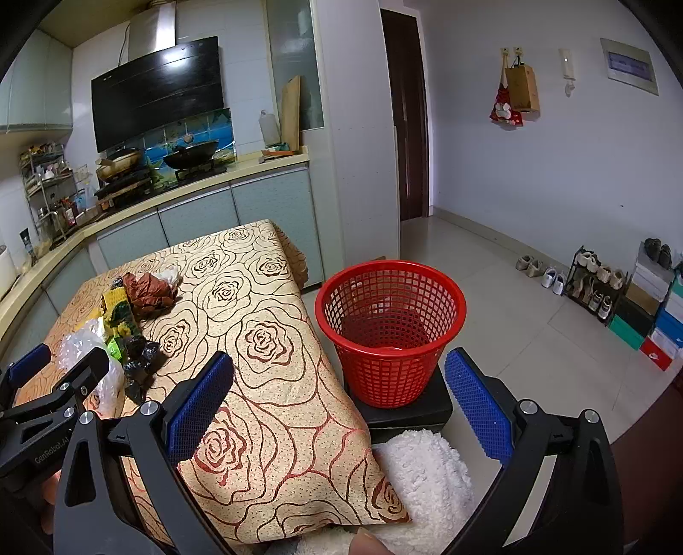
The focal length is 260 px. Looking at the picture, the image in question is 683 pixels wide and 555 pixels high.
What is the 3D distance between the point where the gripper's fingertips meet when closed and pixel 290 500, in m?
0.14

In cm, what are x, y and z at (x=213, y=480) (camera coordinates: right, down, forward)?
(-10.5, 16.7, 15.3)

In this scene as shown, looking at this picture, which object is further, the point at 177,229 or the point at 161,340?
the point at 177,229

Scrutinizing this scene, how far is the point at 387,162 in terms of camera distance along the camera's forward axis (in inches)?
41.26

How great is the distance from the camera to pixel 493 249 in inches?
69.18

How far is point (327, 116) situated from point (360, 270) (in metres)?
0.74

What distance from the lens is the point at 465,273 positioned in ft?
5.04

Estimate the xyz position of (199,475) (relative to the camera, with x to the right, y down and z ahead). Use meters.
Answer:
(-0.121, 0.168, 0.155)

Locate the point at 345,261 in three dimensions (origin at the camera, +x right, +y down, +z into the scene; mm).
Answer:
(29, -84, 1204)

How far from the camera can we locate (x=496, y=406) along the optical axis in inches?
2.58

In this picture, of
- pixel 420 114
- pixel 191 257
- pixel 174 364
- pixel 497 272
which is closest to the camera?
pixel 174 364

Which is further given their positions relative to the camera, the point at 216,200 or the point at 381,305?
the point at 216,200

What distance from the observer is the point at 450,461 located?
248 mm

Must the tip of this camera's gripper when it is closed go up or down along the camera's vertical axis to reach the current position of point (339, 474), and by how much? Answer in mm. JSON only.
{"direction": "down", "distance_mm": 114}

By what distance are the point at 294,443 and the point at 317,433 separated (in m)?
0.02

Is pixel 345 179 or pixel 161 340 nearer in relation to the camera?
pixel 161 340

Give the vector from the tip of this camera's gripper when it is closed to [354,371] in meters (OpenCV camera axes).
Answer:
(0.018, 0.085, 0.206)

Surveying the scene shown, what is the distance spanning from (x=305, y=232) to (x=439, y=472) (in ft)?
4.04

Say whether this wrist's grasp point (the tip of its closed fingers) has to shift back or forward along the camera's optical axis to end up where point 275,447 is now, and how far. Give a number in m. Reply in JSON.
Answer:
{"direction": "forward", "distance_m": 0.056}

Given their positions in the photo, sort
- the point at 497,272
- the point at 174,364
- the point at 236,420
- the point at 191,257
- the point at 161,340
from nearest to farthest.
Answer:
the point at 236,420 → the point at 174,364 → the point at 161,340 → the point at 191,257 → the point at 497,272

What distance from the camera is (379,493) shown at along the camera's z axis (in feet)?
0.51

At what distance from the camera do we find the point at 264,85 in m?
1.29

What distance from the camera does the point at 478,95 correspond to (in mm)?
1414

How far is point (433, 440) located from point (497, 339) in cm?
99.3

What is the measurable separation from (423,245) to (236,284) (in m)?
1.72

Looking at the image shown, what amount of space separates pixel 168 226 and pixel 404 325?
1085mm

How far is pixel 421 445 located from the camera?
27.5 centimetres
